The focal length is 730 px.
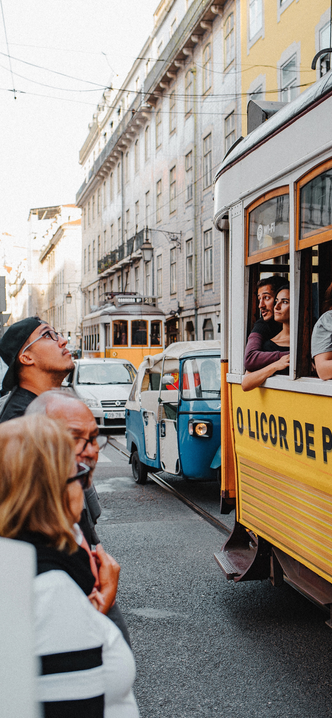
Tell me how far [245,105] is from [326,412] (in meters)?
23.1

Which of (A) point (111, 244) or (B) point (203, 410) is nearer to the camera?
(B) point (203, 410)

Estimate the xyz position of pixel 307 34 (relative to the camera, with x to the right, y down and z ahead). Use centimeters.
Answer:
(384, -883, 1951)

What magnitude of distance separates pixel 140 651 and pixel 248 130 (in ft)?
10.8

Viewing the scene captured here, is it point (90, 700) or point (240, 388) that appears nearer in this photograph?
point (90, 700)

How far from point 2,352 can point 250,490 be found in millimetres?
2185

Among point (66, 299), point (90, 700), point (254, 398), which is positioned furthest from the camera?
point (66, 299)

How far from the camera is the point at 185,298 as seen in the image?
3059 cm

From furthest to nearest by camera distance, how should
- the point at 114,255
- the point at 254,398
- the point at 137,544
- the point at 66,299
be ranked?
the point at 66,299
the point at 114,255
the point at 137,544
the point at 254,398

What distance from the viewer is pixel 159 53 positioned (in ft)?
118

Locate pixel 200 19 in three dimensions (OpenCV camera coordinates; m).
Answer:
(1.30, -12.95, 27.28)

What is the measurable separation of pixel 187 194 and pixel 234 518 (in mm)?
24759

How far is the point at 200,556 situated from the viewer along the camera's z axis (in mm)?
6083

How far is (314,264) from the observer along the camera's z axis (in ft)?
13.7

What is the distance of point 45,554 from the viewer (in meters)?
1.50

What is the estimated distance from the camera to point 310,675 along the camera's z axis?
12.4 feet

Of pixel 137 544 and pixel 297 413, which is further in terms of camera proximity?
pixel 137 544

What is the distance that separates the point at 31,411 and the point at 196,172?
28.9 metres

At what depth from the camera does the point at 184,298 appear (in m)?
30.7

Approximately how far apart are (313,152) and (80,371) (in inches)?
528

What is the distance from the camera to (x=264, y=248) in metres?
4.24

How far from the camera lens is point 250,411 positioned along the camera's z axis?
4.45 meters

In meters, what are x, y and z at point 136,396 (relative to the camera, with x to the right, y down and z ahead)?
(-0.41, 0.51, 10.03)
